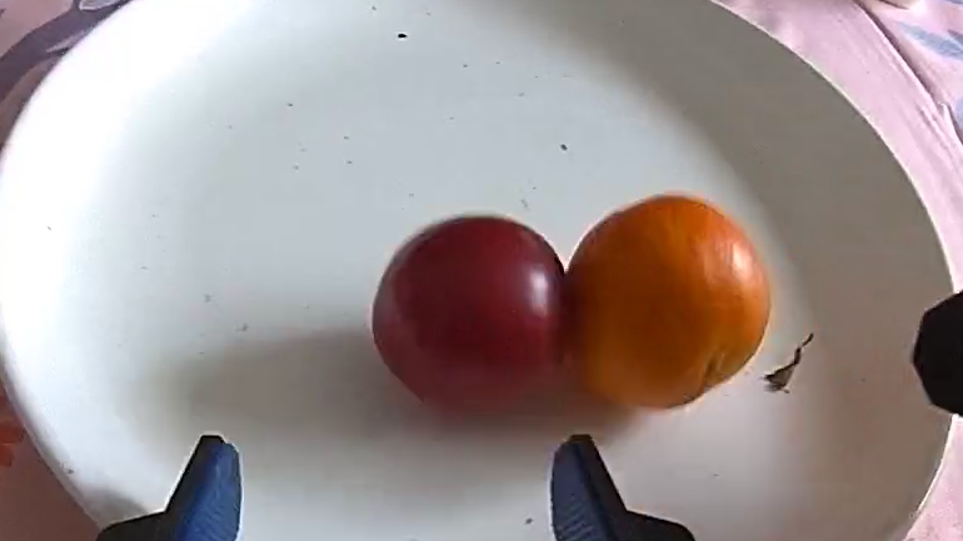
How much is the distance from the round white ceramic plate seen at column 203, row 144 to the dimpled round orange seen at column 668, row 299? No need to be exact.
0.14 m
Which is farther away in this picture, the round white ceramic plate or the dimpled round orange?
the round white ceramic plate
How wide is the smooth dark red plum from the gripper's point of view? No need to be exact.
0.04 m
